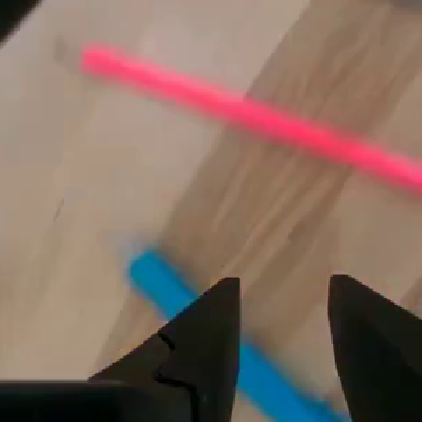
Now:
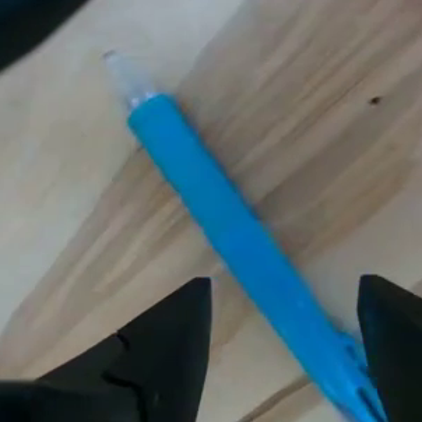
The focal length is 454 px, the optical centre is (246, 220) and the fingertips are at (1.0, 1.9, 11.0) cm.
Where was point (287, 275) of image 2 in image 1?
[260, 367]
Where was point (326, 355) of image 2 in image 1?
out of view
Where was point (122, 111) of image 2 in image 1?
[122, 266]
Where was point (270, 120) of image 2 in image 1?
[224, 257]
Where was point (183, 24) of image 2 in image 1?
[153, 201]
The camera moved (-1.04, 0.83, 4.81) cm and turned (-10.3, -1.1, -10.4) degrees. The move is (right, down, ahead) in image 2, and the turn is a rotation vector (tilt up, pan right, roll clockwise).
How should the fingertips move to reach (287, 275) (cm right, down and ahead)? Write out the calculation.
In image 1: (260, 367)
Lens distortion: small
Corrected for the turn = (260, 367) rotated by (10.3, 1.1, 10.4) degrees = (249, 282)
Disparity in x = 249 - 287 = -38 px
Pixels from centre = 249 - 246 = 3 px
Depth = (focal length * move right - pixels from centre * move ahead) / disparity = (454 * (-1.04) - 3 * 4.81) / (-38) = (-472.16 - 14.43) / (-38) = -486.59 / (-38) = 12.8 cm
Right of the camera = (x - centre x) * depth / focal length = (287 - 246) * 12.8 / 454 = 1.2 cm
Down from the camera = (y - centre y) * depth / focal length = (275 - 220) * 12.8 / 454 = 1.6 cm
Offset = (right, down, depth) - fingertips = (1.2, 1.6, 12.8) - (1.0, 1.9, 11.0) = (0.2, -0.3, 1.8) cm
Would the fingertips close on that exact spot? no
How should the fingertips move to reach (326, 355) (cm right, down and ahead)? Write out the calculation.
In image 1: out of view, so can't triangulate
Depth by eye ~ 12.8 cm
Right of the camera = (x - centre x) * depth / focal length = (326 - 246) * 12.8 / 454 = 2.3 cm
Down from the camera = (y - centre y) * depth / focal length = (355 - 220) * 12.8 / 454 = 3.8 cm
Offset = (right, down, depth) - fingertips = (2.3, 3.8, 12.8) - (1.0, 1.9, 11.0) = (1.3, 1.9, 1.8) cm
Would the fingertips close on that exact spot? no
